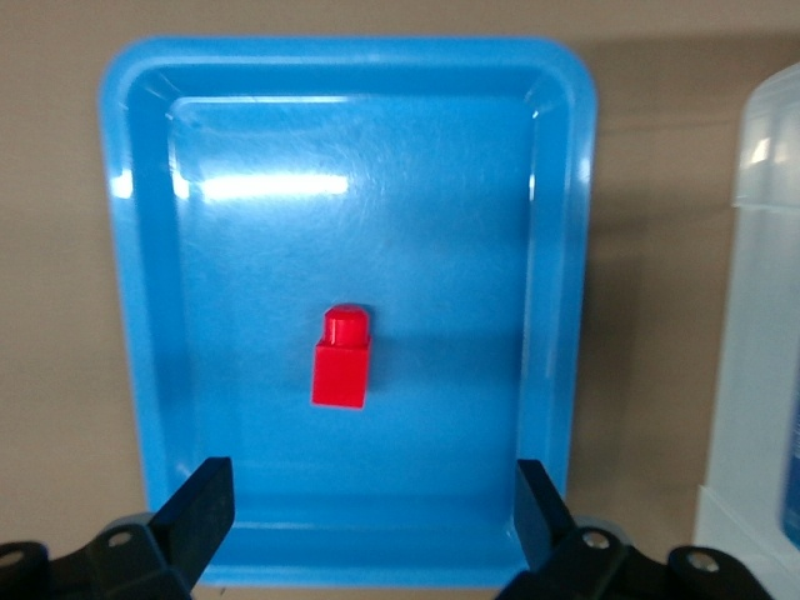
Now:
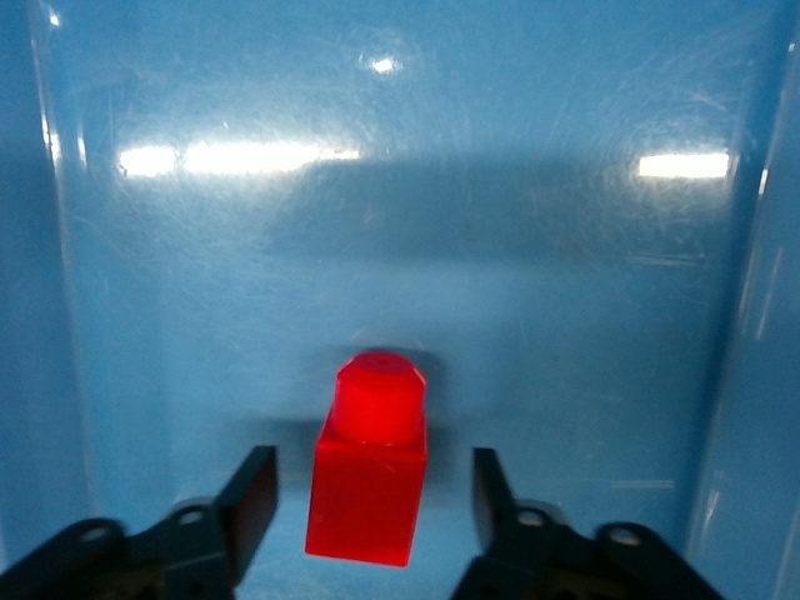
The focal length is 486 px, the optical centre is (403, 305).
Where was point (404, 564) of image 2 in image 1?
[361, 406]
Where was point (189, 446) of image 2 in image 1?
[247, 363]
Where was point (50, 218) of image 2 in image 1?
[176, 243]
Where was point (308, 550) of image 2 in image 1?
[314, 401]
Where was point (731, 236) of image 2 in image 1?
[521, 237]
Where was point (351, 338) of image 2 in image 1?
[332, 299]
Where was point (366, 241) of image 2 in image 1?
[337, 248]
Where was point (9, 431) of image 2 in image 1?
[160, 352]
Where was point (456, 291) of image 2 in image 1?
[384, 272]
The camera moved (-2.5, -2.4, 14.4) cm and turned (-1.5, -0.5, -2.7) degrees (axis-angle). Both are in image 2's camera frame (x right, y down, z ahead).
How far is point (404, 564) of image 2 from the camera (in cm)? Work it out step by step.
Match in image 1: (361, 406)
Lens distortion: small
Corrected for the turn = (361, 406) rotated by (1.5, 0.5, 2.7) degrees = (361, 391)
Shift in y = 391 - 564 = -173 px
Pixels from centre = 391 - 305 = 86 px
Depth = (focal length * move down - pixels from centre * move ahead) / shift = (486 * (-2.4) - 86 * 14.4) / (-173) = (-1166.4 - 1238.4) / (-173) = -2404.8 / (-173) = 13.9 cm
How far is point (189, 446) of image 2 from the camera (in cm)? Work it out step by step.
Match in image 1: (247, 363)
Lens distortion: small
Corrected for the turn = (247, 363) rotated by (1.5, 0.5, 2.7) degrees = (250, 343)
Shift in y = 343 - 446 = -103 px
Pixels from centre = 343 - 305 = 38 px
Depth = (focal length * move down - pixels from centre * move ahead) / shift = (486 * (-2.4) - 38 * 14.4) / (-103) = (-1166.4 - 547.2) / (-103) = -1713.6 / (-103) = 16.6 cm
